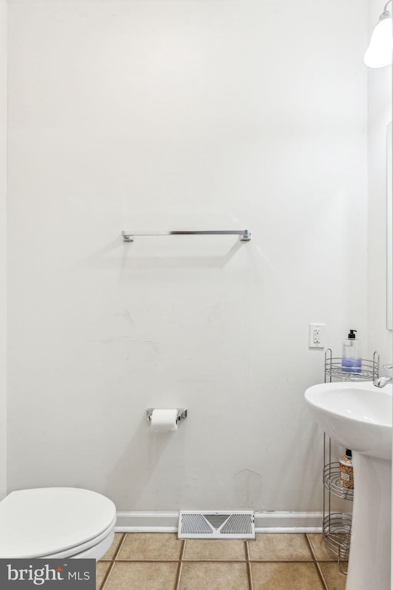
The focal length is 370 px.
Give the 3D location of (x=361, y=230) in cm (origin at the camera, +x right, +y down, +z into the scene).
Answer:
(73, -28, 165)

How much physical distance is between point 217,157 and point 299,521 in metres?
1.64

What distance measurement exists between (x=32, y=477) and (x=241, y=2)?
231 centimetres

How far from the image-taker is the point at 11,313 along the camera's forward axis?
1.67m

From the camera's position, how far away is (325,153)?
1.65 meters

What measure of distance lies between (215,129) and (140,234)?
1.90 ft

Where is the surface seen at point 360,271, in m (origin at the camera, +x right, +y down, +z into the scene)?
(0.72, -0.10, 1.64)

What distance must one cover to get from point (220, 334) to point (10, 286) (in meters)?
0.97

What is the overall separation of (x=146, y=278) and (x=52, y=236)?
18.2 inches

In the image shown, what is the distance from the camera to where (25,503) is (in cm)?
134

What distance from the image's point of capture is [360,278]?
64.6 inches

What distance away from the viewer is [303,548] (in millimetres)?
1517

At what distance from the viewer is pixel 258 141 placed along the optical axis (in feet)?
5.42

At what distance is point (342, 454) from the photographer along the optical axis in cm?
164

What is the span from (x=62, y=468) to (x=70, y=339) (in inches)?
22.5

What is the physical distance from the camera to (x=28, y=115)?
65.6 inches

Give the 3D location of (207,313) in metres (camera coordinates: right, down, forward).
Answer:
(0.05, 0.08, 1.65)

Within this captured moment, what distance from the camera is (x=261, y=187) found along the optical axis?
165 centimetres
